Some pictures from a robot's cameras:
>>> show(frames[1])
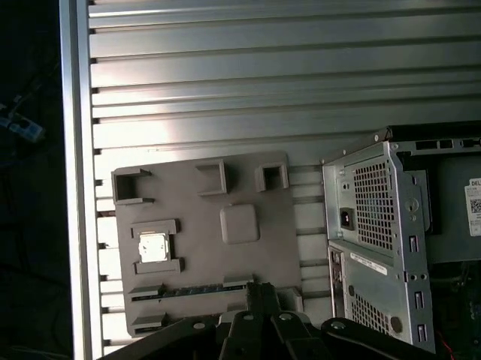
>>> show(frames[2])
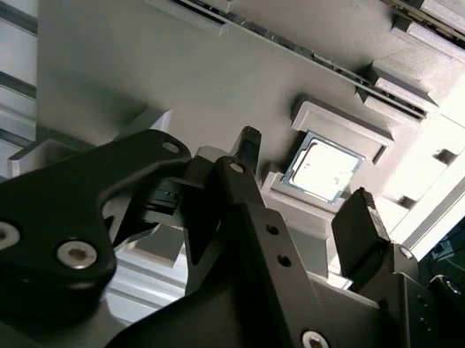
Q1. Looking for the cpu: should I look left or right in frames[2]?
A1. right

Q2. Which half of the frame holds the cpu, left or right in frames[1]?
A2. left

